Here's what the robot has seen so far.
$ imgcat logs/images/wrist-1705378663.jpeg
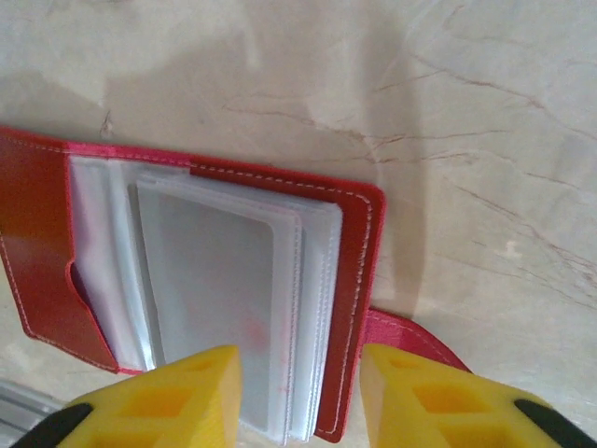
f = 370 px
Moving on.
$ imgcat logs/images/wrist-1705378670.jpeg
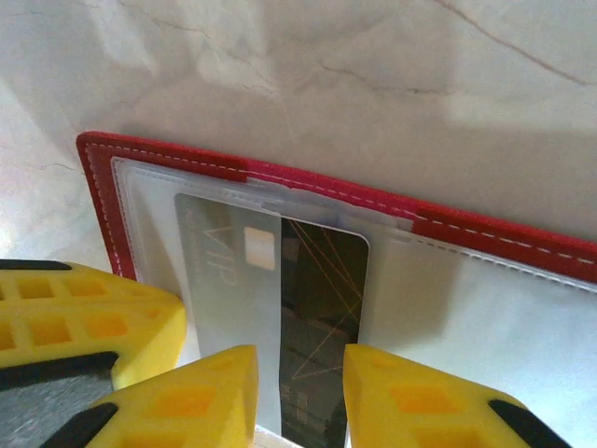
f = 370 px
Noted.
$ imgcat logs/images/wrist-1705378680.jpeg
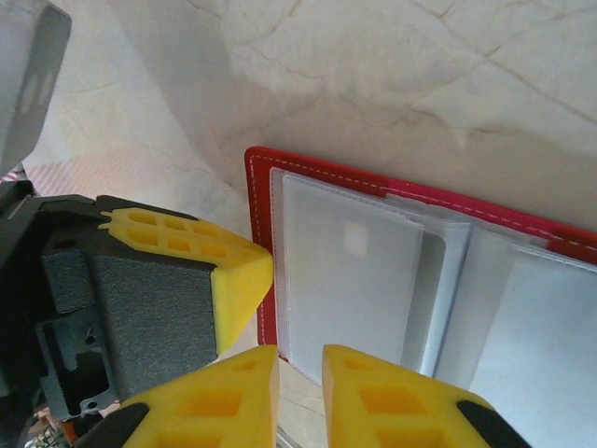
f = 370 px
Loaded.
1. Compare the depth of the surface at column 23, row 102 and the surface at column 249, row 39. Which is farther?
surface at column 249, row 39
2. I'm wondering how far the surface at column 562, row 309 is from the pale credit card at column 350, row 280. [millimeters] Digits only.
60
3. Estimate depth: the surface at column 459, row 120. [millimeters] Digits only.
91
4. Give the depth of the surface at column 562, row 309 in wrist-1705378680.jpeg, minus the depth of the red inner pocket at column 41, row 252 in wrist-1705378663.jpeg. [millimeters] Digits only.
-49
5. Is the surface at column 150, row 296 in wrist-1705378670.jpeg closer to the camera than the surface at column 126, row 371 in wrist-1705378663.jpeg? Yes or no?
Yes
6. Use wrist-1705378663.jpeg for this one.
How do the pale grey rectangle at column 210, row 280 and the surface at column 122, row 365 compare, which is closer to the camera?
pale grey rectangle at column 210, row 280
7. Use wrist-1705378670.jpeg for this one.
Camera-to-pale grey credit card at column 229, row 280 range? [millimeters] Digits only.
105
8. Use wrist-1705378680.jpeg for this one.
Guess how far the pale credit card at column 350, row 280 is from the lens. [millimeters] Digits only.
128
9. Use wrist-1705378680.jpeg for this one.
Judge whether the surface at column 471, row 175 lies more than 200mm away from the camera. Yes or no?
No
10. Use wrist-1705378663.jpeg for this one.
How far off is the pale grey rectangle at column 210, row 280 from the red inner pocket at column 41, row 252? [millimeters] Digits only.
71
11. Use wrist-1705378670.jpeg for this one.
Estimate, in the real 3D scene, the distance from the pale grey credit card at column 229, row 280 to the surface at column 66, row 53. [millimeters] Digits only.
83
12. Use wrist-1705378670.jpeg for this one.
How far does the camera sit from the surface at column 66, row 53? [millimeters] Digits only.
109
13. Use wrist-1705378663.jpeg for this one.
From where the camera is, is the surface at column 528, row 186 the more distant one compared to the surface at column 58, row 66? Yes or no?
No
